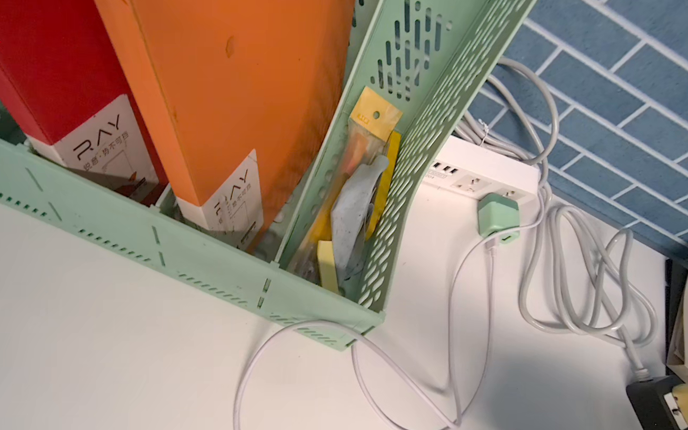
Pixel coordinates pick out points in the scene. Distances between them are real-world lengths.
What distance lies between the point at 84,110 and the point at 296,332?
20.7cm

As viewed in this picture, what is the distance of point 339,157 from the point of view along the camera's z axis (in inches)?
15.70

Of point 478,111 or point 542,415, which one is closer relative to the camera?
point 542,415

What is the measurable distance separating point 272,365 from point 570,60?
0.443 metres

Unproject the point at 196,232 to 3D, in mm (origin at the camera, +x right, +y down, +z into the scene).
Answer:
(-93, 12, 222)

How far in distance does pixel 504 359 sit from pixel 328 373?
19.3 cm

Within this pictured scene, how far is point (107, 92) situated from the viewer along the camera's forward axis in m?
0.231

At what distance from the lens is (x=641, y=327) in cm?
44.2

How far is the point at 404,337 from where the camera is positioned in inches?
13.00

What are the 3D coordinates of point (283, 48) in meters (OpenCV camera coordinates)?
(-0.041, -0.101, 0.251)

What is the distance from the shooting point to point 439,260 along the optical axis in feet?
1.274

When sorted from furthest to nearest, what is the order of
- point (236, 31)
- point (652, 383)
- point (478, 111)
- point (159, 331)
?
point (478, 111) → point (652, 383) → point (159, 331) → point (236, 31)

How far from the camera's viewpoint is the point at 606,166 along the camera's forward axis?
498mm

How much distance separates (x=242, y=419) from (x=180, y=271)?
117 millimetres

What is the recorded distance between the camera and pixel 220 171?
225mm

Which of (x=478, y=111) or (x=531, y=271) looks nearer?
(x=531, y=271)

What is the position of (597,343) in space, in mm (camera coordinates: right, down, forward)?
(299, 144, 408)

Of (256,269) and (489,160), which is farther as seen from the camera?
(489,160)

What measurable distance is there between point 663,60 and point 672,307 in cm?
29.5

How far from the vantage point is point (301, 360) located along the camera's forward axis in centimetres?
28.8

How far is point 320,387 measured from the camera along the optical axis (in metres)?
0.282

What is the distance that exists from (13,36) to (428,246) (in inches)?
13.71

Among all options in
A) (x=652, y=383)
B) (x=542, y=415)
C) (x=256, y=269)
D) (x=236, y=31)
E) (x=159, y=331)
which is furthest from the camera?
(x=652, y=383)
